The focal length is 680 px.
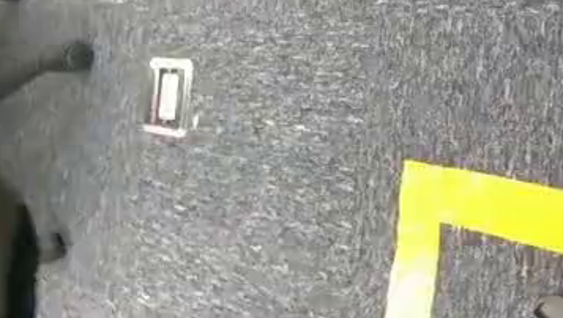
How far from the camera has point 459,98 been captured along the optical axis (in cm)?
44.5

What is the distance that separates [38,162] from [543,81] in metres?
0.540

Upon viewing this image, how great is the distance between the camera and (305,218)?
52.8cm

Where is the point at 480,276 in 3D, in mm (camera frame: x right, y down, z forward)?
(130, 77, 433)

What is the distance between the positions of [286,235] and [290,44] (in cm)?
15.0

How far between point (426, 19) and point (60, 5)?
436 mm

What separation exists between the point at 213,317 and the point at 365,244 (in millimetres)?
161

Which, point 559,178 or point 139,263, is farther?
point 139,263

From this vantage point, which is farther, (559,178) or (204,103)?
(204,103)

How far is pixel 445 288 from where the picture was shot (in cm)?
44.9

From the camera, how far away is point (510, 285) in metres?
0.418

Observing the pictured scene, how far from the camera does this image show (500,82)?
42.5 cm

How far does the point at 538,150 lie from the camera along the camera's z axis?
0.408m

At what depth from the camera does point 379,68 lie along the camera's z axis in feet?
1.600

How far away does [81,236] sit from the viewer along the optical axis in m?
0.703

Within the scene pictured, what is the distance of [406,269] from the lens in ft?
1.537

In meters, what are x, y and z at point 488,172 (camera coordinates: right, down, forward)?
(0.135, 0.009, 0.430)

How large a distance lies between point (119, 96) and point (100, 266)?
160mm

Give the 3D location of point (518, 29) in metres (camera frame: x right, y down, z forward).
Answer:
(0.154, -0.084, 0.418)

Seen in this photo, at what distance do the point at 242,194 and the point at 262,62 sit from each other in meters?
0.109
